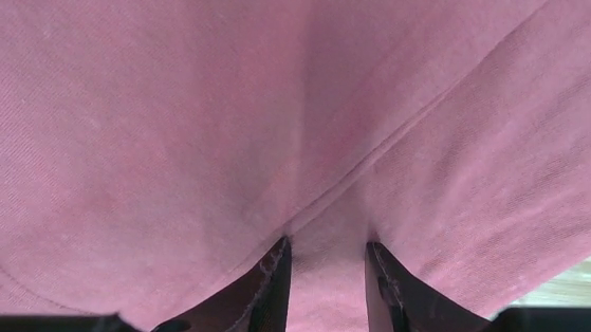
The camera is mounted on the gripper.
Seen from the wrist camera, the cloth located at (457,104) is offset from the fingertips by 3.8 cm right.
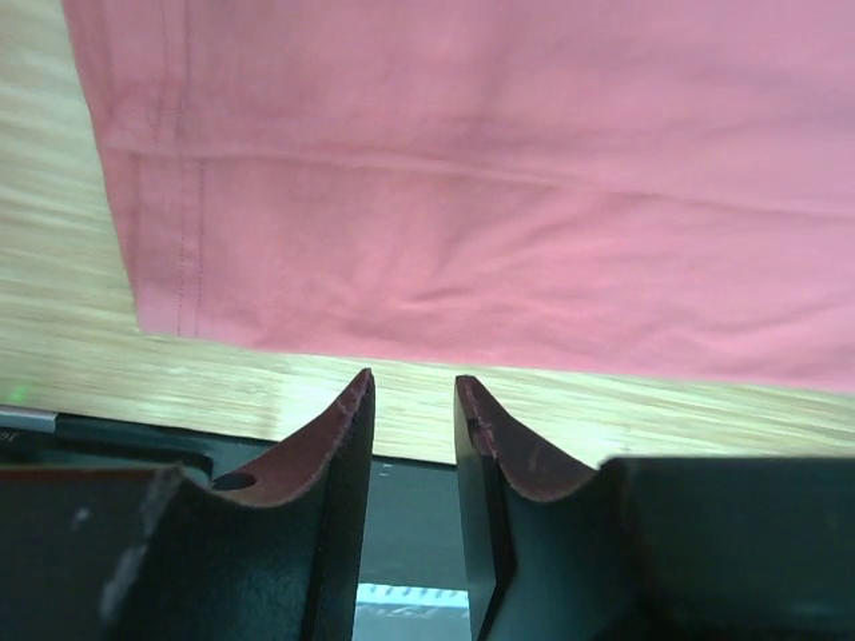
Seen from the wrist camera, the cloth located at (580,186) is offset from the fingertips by 6.3 cm right.
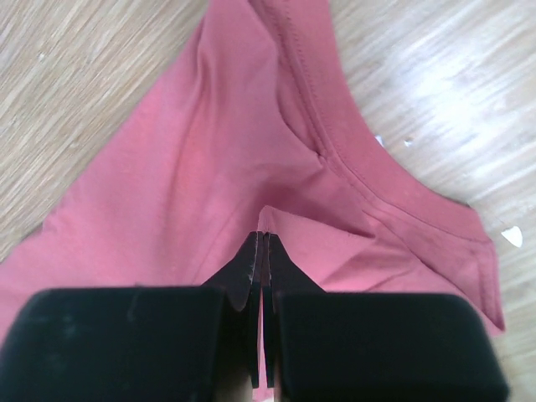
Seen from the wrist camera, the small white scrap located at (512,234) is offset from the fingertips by 15.2 cm right.
